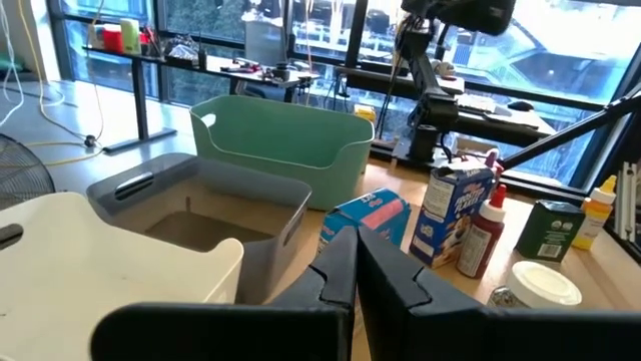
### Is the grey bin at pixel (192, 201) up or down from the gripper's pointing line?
down

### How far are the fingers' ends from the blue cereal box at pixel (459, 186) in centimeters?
28.8

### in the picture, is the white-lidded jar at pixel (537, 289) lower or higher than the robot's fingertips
lower

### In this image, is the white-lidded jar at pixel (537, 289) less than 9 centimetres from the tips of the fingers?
no

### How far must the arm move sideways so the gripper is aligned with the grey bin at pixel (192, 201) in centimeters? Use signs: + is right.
-18.9

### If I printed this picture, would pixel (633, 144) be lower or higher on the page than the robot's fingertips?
higher

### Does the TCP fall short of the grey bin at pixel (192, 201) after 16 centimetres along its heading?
yes

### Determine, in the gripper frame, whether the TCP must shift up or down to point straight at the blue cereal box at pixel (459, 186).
down

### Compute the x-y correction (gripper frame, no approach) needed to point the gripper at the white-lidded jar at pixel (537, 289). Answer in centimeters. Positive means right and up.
(13.8, -8.9)

